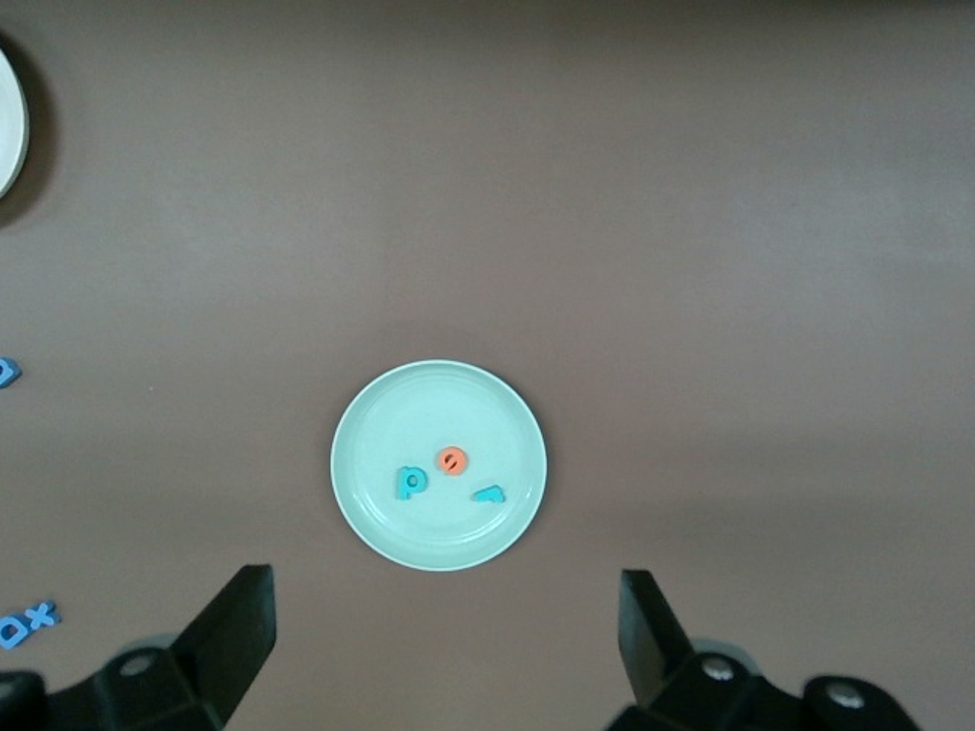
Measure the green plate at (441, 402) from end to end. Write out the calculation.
Actual size ≈ 19.9 cm
Edges: (362, 389), (514, 541)
Size in pixels = √((514 - 362)² + (541 - 389)²) = 215 px
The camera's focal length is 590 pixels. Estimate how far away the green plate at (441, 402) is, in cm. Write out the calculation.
Depth = focal length × actual size / size in pixels = 590 × 19.9 / 215 = 54.6 cm
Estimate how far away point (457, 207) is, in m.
0.544
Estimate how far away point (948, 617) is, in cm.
57.0
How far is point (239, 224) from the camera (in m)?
0.550
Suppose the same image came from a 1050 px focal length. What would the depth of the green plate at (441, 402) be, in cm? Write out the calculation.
Depth = focal length × actual size / size in pixels = 1050 × 19.9 / 215 = 97.2 cm
